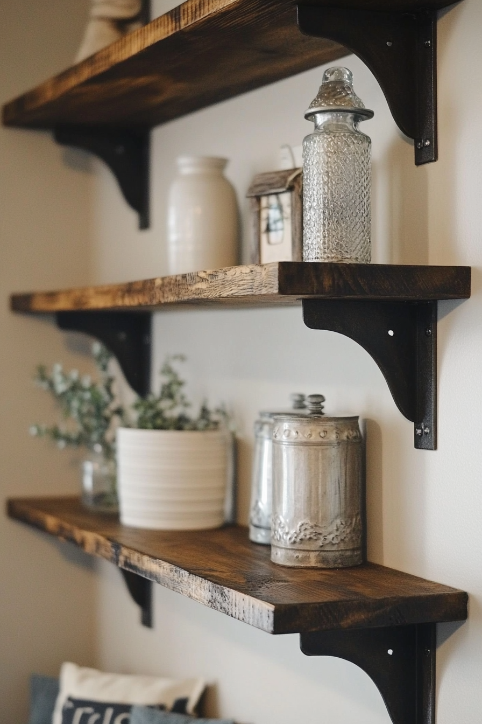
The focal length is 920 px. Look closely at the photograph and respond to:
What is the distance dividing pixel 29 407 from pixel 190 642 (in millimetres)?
641

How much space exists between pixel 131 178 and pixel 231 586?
3.57ft

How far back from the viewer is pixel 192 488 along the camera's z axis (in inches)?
60.5

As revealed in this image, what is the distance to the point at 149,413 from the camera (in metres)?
1.63

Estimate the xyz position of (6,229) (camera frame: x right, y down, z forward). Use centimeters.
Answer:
(-51, -29, 203)

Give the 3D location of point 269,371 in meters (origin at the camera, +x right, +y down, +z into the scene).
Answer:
(0.05, 0.02, 1.50)

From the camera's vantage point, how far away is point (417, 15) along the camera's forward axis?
3.72ft

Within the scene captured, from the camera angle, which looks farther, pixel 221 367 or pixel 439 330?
pixel 221 367

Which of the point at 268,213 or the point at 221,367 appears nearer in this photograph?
the point at 268,213

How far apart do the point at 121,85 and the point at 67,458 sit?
89cm

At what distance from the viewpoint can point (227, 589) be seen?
108cm

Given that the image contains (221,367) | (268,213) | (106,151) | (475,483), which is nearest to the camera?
(475,483)

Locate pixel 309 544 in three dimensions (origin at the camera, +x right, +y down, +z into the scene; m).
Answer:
(0.09, 0.23, 1.18)

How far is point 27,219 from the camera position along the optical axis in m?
2.05

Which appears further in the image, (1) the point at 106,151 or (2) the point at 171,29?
(1) the point at 106,151

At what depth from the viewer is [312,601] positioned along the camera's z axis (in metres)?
1.00

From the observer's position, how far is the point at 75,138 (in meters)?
1.97

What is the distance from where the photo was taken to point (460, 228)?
1093 millimetres

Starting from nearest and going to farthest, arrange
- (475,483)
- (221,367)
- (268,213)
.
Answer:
(475,483)
(268,213)
(221,367)

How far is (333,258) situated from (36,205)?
3.73 ft

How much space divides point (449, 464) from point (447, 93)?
0.44m

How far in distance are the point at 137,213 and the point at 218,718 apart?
100 centimetres

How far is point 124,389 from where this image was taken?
78.7 inches
